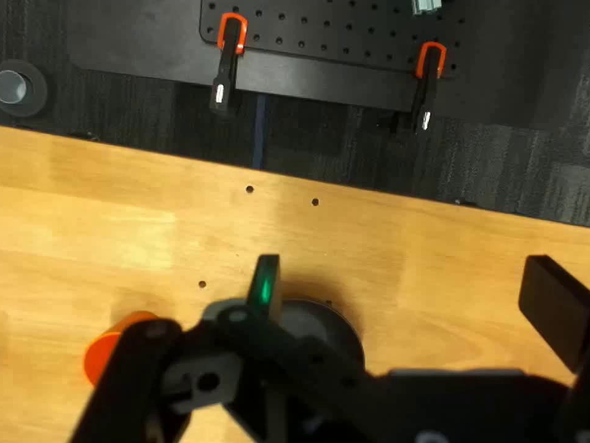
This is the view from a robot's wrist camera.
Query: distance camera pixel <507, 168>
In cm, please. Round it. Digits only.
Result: 141
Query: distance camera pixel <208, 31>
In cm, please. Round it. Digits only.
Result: 51
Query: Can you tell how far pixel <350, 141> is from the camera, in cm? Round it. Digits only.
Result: 140
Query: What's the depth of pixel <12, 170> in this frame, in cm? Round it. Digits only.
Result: 54
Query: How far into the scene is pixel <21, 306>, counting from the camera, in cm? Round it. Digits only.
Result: 57
